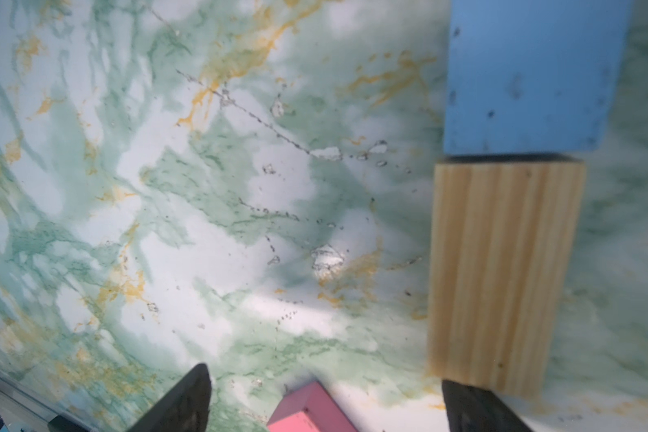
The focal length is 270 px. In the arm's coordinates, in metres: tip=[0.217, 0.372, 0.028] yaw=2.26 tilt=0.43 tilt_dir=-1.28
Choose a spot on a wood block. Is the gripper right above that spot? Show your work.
Wood block: pixel (506, 207)
Going straight down, the gripper lands at: (340, 342)
Gap right in the picture ≈ 0.044 m
Gap up in the picture ≈ 0.062 m
Picture right, in the arm's axes = (cos(yaw), sin(yaw)) = (cos(2.26), sin(2.26)) = (-0.636, 0.772)
Picture up, in the arm's axes = (-sin(yaw), cos(yaw)) = (-0.772, -0.636)
Move = gap right · picture right + gap up · picture up = 0.044 · (-0.636, 0.772) + 0.062 · (-0.772, -0.636) = (-0.076, -0.005) m
New position = tip + move = (0.217, 0.372) + (-0.076, -0.005) = (0.141, 0.367) m
Distance to move = √((-0.076)² + (-0.005)²) = 0.076 m
Lined up (within 0.02 m)? 0.076 ≥ 0.02, so no
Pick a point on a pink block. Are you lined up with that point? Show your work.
Pink block: pixel (310, 427)
Going straight down, the gripper lands at: (340, 342)
Gap right in the picture ≈ -0.008 m
Gap up in the picture ≈ -0.031 m
Picture right, in the arm's axes = (cos(yaw), sin(yaw)) = (cos(2.26), sin(2.26)) = (-0.636, 0.772)
Picture up, in the arm's axes = (-sin(yaw), cos(yaw)) = (-0.772, -0.636)
Move = gap right · picture right + gap up · picture up = -0.008 · (-0.636, 0.772) + (-0.031) · (-0.772, -0.636) = (0.029, 0.014) m
New position = tip + move = (0.217, 0.372) + (0.029, 0.014) = (0.246, 0.386) m
Distance to move = √(0.029² + 0.014²) = 0.032 m
Lined up (within 0.02 m)? 0.032 ≥ 0.02, so no
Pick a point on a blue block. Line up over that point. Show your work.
Blue block: pixel (535, 37)
Going straight down, the gripper lands at: (340, 342)
Gap right in the picture ≈ 0.044 m
Gap up in the picture ≈ 0.094 m
Picture right, in the arm's axes = (cos(yaw), sin(yaw)) = (cos(2.26), sin(2.26)) = (-0.636, 0.772)
Picture up, in the arm's axes = (-sin(yaw), cos(yaw)) = (-0.772, -0.636)
Move = gap right · picture right + gap up · picture up = 0.044 · (-0.636, 0.772) + 0.094 · (-0.772, -0.636) = (-0.101, -0.026) m
New position = tip + move = (0.217, 0.372) + (-0.101, -0.026) = (0.116, 0.346) m
Distance to move = √((-0.101)² + (-0.026)²) = 0.104 m
Already lined up (within 0.02 m)? 0.104 ≥ 0.02, so no
